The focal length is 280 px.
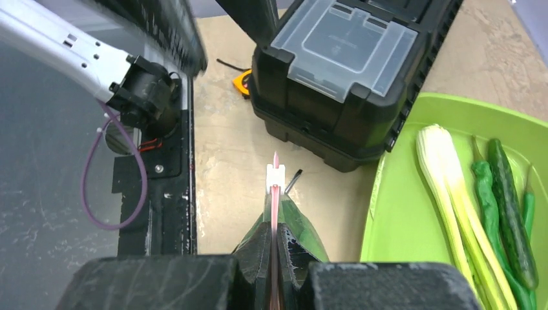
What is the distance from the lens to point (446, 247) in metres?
0.427

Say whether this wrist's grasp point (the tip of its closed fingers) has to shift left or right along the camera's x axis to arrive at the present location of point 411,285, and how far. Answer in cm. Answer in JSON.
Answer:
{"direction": "right", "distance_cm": 1.7}

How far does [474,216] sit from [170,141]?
0.507m

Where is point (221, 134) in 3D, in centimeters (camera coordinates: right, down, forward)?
(-10.5, -4.3, 51.2)

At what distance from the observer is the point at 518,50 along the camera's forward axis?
0.571 meters

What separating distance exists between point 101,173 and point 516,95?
77.8 centimetres

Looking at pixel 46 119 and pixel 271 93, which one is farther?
pixel 46 119

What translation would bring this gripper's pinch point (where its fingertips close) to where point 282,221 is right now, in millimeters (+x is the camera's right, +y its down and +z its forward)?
(4, -5, -9)

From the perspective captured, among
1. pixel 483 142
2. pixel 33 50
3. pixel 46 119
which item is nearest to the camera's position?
pixel 33 50

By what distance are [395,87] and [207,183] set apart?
32.7cm

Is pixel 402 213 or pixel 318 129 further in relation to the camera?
pixel 402 213

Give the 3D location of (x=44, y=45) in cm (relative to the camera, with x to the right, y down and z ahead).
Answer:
(-26.5, -12.8, 31.3)

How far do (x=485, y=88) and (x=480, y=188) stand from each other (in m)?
0.220

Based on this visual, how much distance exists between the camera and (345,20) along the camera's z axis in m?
0.331

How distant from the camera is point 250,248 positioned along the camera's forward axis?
0.321 feet

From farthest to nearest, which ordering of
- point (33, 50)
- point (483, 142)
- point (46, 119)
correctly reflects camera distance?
point (46, 119)
point (483, 142)
point (33, 50)

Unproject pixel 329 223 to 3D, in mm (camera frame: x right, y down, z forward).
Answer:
(81, 104, 450)

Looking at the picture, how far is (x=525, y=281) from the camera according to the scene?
14.90 inches

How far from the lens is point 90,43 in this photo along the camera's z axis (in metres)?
0.343

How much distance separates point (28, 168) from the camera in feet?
1.589

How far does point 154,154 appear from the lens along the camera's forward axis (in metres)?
0.490

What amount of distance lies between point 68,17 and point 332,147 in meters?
0.637

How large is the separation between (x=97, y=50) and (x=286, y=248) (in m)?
0.379

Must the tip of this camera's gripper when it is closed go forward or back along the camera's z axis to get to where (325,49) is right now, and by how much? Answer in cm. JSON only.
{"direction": "forward", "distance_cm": 16.9}

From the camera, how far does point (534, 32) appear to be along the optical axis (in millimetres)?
586

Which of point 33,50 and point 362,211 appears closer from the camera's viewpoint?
point 33,50

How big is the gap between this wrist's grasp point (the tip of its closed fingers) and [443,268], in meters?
0.117
